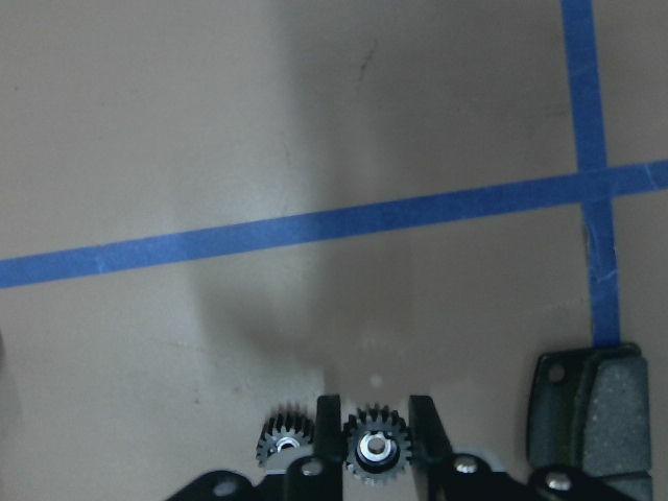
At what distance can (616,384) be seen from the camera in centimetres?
16.5

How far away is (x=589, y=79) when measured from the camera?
16.0cm

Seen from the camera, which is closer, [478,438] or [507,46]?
[507,46]

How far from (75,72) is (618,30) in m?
0.179

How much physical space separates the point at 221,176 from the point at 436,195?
7.3 cm

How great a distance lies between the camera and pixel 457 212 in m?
0.166

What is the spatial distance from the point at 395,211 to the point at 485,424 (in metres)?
0.085

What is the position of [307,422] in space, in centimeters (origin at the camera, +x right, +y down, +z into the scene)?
(-1.1, 6.1, 17.5)

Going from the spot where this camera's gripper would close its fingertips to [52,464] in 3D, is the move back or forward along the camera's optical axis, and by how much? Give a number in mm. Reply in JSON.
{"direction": "forward", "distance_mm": 19}

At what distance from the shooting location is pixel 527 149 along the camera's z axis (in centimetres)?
16.3

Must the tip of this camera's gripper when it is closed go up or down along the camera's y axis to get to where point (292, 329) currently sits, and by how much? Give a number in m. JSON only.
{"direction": "up", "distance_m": 0.030}

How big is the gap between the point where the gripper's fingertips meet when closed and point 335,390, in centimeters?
2.1

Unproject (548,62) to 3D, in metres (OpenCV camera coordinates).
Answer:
(0.070, -0.063, 0.159)

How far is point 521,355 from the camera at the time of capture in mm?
173

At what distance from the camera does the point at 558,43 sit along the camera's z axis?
15.8 cm

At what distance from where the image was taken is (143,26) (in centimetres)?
15.7

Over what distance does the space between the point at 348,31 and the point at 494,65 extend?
0.049 meters

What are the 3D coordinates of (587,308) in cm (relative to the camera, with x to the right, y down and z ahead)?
(8.8, 2.0, 17.1)

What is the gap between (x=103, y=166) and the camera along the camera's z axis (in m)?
0.163

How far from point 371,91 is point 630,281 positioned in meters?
0.112

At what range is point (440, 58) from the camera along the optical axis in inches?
6.25

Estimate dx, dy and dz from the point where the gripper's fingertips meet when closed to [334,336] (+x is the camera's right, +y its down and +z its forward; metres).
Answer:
(-0.013, -0.027, 0.012)

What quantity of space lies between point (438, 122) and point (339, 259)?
5.7 cm
